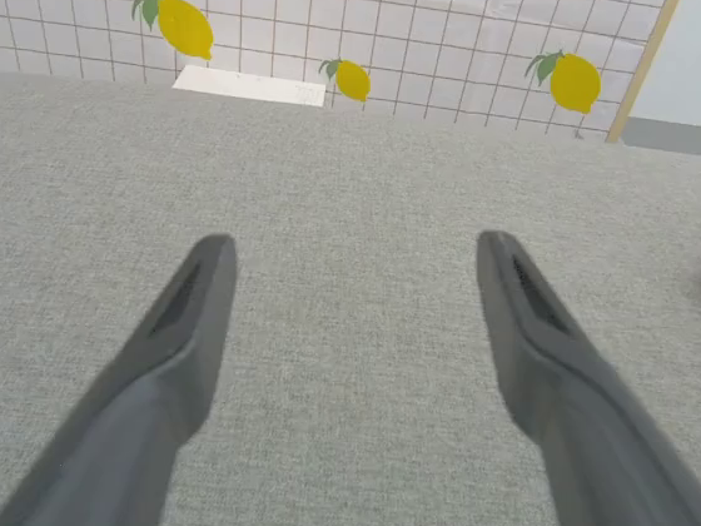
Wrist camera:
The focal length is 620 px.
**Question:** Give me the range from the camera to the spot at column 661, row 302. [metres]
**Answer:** Around 0.300m

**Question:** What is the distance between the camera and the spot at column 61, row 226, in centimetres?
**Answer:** Around 28.7cm

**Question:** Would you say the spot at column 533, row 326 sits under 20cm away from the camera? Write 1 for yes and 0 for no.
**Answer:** 1

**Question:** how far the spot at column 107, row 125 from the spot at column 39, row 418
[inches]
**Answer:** Around 8.3in

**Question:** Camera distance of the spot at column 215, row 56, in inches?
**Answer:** Around 35.7in

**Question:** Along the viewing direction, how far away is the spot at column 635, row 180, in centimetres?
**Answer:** Around 39.7cm

